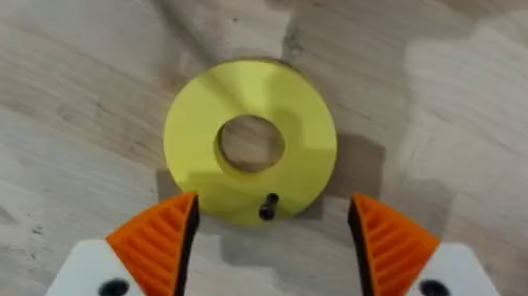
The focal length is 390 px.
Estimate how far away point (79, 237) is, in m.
0.244
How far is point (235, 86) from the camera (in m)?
0.185
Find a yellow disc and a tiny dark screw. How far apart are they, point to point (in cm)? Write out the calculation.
Yellow disc: at (257, 88), depth ~ 18.5 cm
Tiny dark screw: at (269, 208), depth ~ 19.7 cm
Difference in the image plane ~ 5.9 cm
Depth difference = 19.7 - 18.5 = 1.2 cm
Distance = sqrt(difference in the image plane**2 + depth difference**2) = sqrt(5.9**2 + 1.2**2) = 6.0 cm
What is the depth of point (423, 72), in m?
0.193
